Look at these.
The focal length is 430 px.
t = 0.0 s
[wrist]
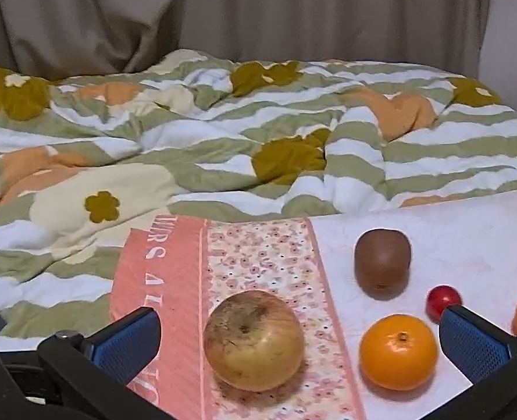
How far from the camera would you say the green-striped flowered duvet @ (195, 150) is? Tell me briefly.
Roughly 915 mm from the viewpoint.
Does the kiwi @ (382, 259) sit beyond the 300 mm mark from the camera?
Yes.
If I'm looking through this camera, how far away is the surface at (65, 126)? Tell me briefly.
Depth: 937 mm.
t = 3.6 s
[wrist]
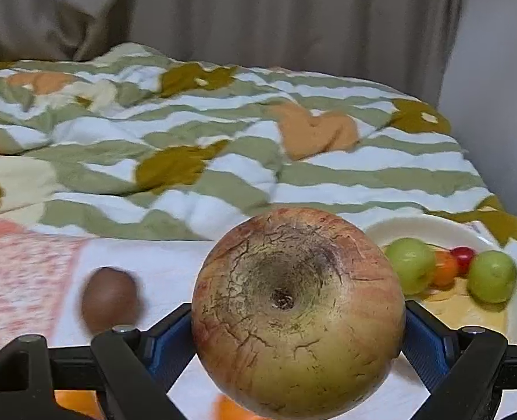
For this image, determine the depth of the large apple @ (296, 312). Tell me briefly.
Around 117 mm.
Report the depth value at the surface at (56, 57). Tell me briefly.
It's 1303 mm away.
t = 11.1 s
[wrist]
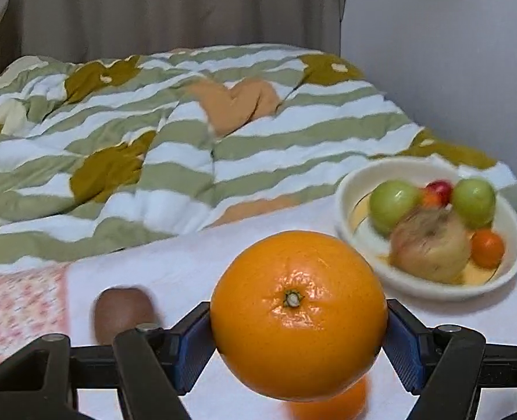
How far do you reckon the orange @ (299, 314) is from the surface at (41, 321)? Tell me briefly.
Around 304 mm.
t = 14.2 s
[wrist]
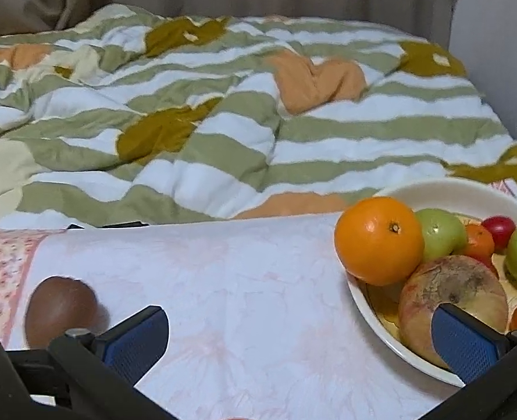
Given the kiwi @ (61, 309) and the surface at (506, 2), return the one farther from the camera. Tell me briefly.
That would be the surface at (506, 2).
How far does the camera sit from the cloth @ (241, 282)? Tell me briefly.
Around 323 mm.
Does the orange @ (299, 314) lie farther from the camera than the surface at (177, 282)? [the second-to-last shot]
No.
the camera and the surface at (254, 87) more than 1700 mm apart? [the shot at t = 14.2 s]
No.
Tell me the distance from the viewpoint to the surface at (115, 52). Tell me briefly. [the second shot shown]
Around 1292 mm.
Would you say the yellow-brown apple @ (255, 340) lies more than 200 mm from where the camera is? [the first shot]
Yes.
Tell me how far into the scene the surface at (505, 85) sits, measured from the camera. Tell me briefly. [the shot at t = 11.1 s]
About 853 mm from the camera.
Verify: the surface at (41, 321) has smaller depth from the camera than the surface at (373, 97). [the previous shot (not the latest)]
Yes.
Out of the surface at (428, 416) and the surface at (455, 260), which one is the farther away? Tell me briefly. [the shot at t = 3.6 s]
The surface at (455, 260) is the farther one.
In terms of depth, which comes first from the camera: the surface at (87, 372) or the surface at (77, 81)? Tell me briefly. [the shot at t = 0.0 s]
The surface at (87, 372) is closest.
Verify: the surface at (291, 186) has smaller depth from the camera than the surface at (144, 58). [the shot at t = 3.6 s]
Yes.
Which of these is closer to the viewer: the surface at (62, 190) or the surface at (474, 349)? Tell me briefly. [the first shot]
The surface at (474, 349), I think.
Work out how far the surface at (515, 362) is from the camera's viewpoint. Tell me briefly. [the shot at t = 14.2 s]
Looks like 80 mm.
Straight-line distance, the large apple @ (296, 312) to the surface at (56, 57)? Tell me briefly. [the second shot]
Roughly 1483 mm in a straight line.
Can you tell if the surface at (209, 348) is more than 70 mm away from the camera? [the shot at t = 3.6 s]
Yes.
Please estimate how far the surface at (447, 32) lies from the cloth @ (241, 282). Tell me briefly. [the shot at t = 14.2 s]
That's roughly 1277 mm.
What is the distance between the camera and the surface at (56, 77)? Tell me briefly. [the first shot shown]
That's 1288 mm.
